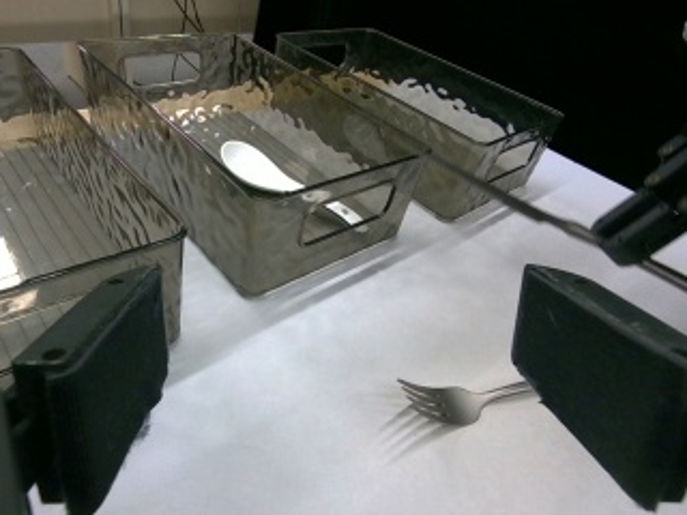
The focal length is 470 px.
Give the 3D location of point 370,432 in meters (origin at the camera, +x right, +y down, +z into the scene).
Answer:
(0.013, 0.090, 0.240)

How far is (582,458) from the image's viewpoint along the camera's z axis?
0.260 meters

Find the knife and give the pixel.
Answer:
[518, 204]

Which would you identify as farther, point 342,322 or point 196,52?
point 196,52

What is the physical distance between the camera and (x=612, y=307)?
0.079 m

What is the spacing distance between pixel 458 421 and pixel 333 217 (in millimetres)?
176

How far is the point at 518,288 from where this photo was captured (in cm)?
36.5

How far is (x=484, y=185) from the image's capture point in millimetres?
395

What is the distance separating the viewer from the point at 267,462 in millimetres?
215

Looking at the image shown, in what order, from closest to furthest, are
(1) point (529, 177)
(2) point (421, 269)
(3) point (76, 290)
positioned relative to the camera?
(3) point (76, 290) → (2) point (421, 269) → (1) point (529, 177)

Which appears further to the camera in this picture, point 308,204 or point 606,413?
point 308,204

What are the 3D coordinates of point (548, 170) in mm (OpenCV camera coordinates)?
(229, -98, 541)

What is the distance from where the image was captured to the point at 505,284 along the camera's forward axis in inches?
14.32

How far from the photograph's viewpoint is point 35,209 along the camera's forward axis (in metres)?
0.304

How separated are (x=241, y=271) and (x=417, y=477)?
149 mm

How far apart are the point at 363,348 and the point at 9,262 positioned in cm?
22.0

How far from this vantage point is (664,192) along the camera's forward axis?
292 mm

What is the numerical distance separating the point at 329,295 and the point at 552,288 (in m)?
0.230
